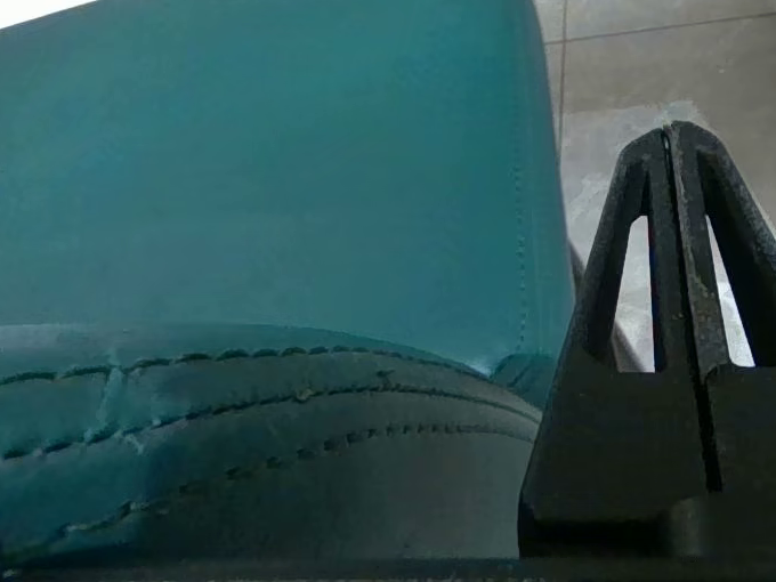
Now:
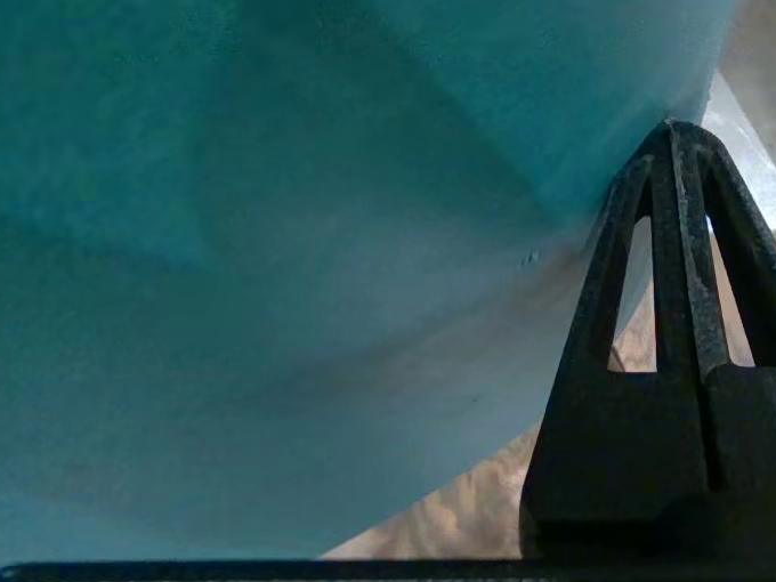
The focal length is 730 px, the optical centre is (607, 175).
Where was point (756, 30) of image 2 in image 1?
out of view
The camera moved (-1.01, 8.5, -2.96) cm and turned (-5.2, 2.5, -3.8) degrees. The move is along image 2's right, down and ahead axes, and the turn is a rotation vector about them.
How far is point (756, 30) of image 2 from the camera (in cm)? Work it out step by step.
In image 1: out of view, so can't triangulate
Depth by eye ~ 104.0 cm
